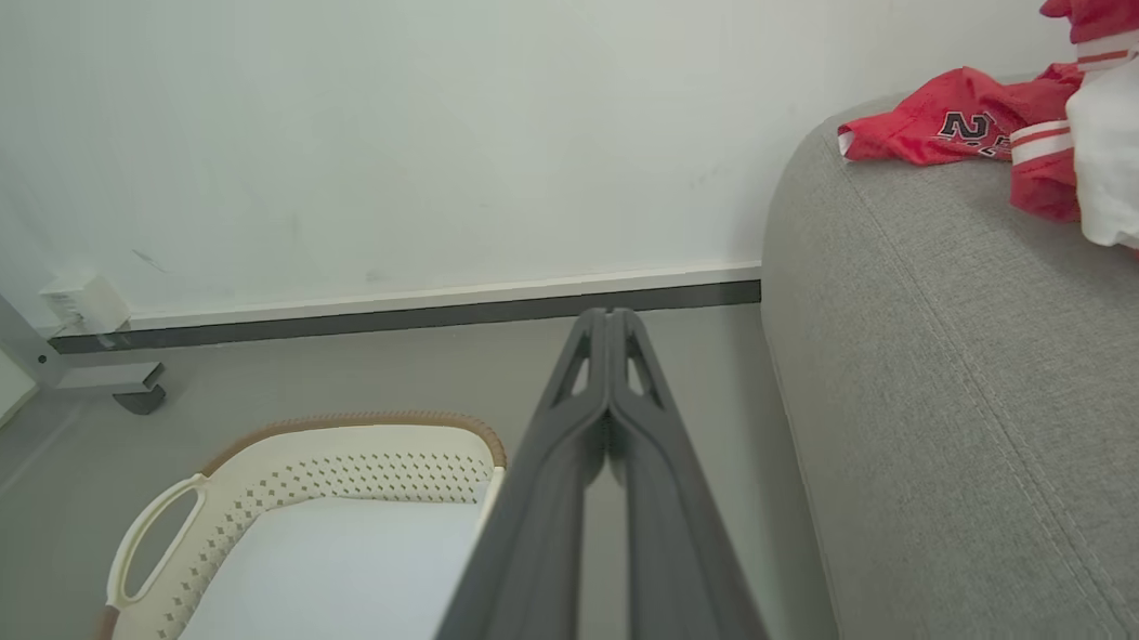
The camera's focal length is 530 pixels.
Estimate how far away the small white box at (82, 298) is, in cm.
76.8
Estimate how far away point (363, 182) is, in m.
0.68
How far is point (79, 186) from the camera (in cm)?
70.5
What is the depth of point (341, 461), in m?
0.53
